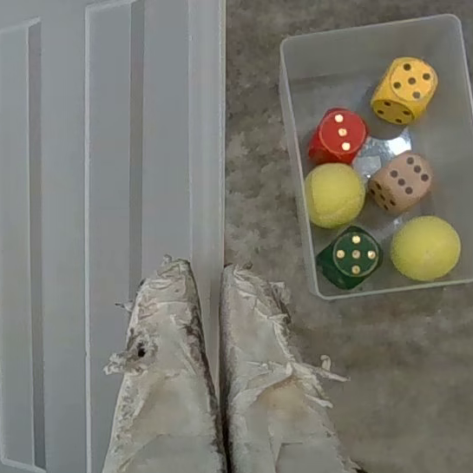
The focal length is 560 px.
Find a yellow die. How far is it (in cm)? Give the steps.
Location: (404, 91)
Opposite edges: (382, 79), (428, 104)
Span in the image = sqrt((428 - 382)^2 + (104 - 79)^2) = 52 px
True span: about 5.3 cm
Distance = focal length * true span / span in the image = 560 * 5.3 / 52 = 57.1 cm
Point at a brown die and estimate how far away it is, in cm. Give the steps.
Location: (399, 183)
Opposite edges: (386, 165), (418, 200)
Span in the image = sqrt((418 - 386)^2 + (200 - 165)^2) = 47 px
True span: about 4.9 cm
Distance = focal length * true span / span in the image = 560 * 4.9 / 47 = 58.4 cm
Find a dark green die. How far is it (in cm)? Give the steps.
Location: (351, 257)
Opposite edges: (326, 280), (373, 238)
Span in the image = sqrt((373 - 326)^2 + (280 - 238)^2) = 63 px
True span: about 6.3 cm
Distance = focal length * true span / span in the image = 560 * 6.3 / 63 = 56.0 cm
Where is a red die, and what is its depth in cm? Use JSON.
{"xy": [338, 136], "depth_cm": 57.2}
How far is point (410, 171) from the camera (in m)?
0.57
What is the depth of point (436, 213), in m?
0.59
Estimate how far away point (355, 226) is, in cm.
58.2
